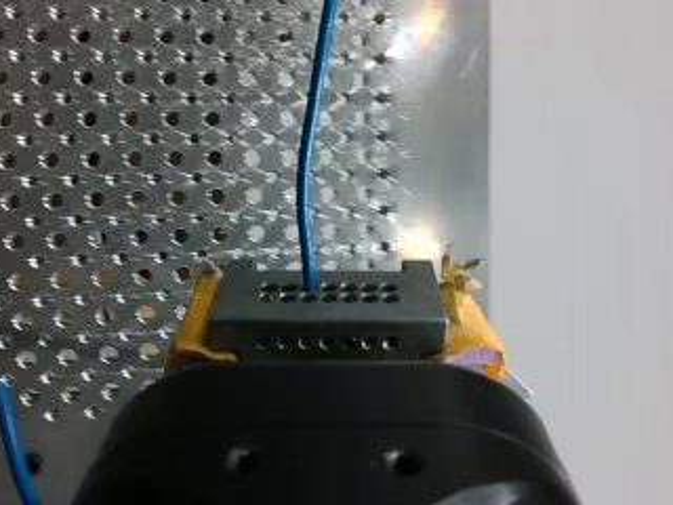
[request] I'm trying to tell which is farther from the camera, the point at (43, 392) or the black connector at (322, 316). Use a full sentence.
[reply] Of the two, the point at (43, 392) and the black connector at (322, 316), the farther is the point at (43, 392).
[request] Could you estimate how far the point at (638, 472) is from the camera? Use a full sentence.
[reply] The point at (638, 472) has a depth from the camera of 409 millimeters.
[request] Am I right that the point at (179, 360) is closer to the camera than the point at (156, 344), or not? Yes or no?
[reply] yes
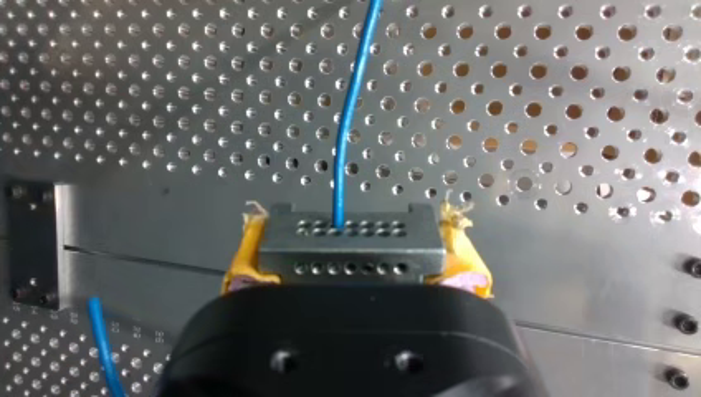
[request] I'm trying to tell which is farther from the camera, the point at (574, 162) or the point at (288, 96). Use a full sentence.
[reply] Of the two, the point at (574, 162) and the point at (288, 96), the farther is the point at (288, 96).
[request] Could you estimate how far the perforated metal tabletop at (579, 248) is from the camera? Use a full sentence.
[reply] The perforated metal tabletop at (579, 248) has a depth from the camera of 270 millimeters.
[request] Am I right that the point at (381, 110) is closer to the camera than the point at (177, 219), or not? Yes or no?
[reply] yes
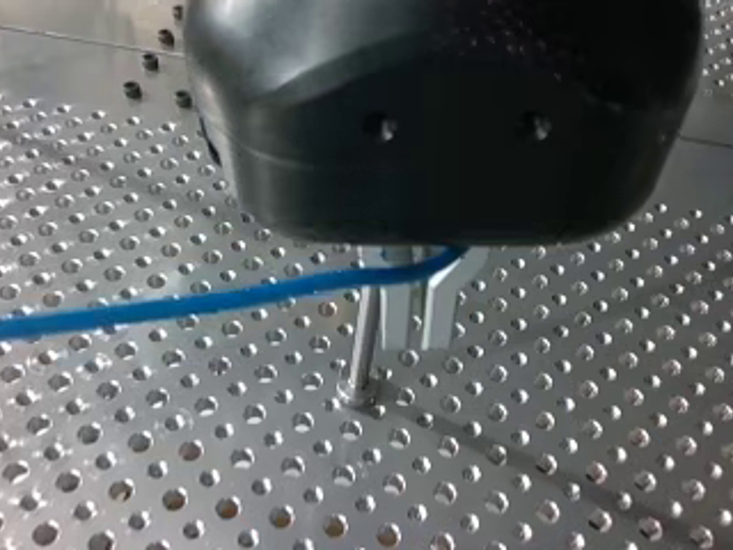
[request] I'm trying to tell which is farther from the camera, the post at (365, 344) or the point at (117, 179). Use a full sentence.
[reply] Of the two, the post at (365, 344) and the point at (117, 179), the farther is the point at (117, 179).
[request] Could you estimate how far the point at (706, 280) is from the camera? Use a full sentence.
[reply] The point at (706, 280) has a depth from the camera of 359 millimeters.
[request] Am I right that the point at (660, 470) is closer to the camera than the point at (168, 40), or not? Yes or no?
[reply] yes
